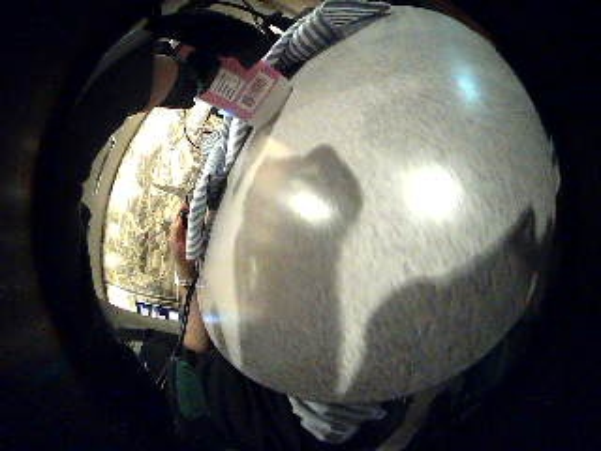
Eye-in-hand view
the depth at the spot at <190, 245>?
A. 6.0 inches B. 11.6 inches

A

